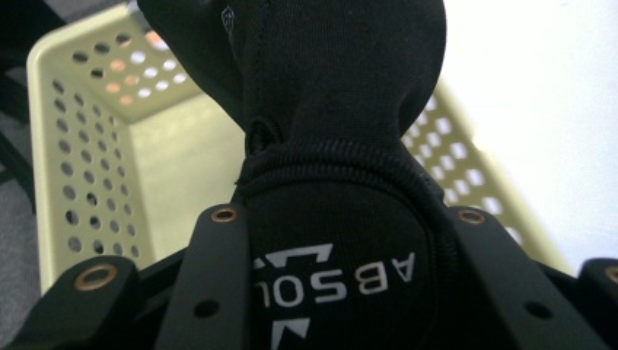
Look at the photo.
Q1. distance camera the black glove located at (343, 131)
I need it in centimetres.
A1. roughly 8 centimetres

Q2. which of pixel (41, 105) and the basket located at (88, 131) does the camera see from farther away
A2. the basket located at (88, 131)

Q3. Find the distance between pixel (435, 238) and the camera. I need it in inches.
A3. roughly 3 inches

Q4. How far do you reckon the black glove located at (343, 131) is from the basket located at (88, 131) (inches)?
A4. roughly 8 inches

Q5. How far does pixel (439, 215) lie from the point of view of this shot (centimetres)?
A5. roughly 7 centimetres

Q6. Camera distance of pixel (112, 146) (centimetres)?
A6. roughly 23 centimetres

